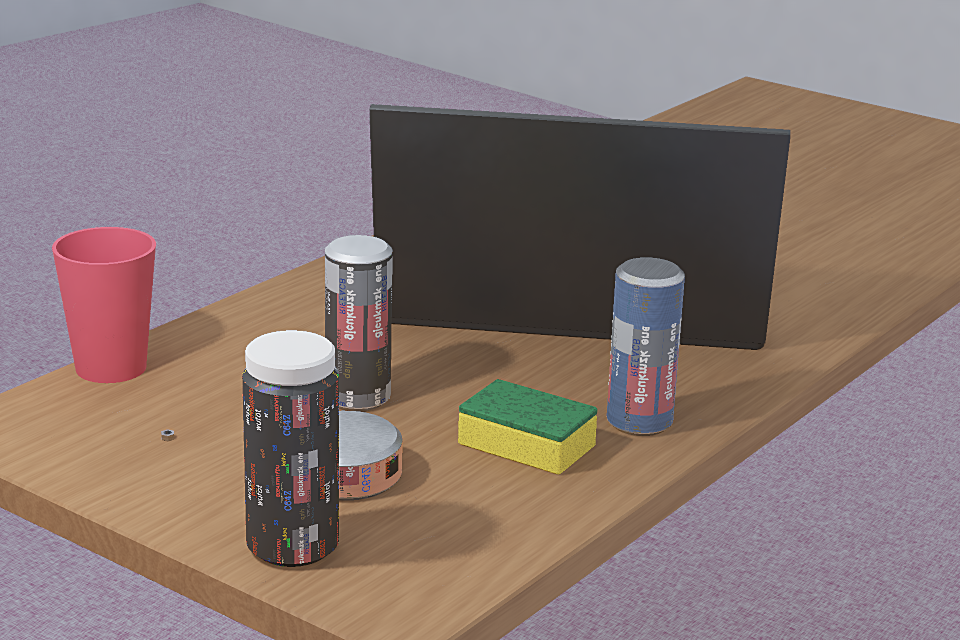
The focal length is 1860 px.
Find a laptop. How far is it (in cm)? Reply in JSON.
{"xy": [573, 217], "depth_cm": 156.6}
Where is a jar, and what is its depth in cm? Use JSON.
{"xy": [291, 448], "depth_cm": 123.4}
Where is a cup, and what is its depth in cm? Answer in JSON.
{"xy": [107, 300], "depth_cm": 149.1}
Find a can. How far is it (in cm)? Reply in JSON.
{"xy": [645, 346], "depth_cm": 143.6}
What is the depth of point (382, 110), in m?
1.52
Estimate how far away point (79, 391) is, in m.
1.51
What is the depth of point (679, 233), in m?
1.56
